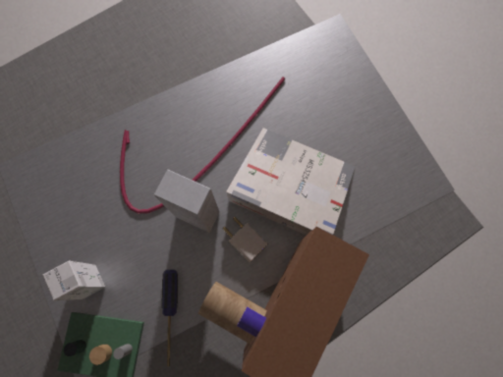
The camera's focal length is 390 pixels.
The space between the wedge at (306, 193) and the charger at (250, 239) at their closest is 1.8 centimetres.
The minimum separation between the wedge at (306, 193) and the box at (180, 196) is 2.0 centimetres.
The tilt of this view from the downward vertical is 14 degrees.
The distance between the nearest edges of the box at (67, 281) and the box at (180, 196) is 12.2 centimetres.
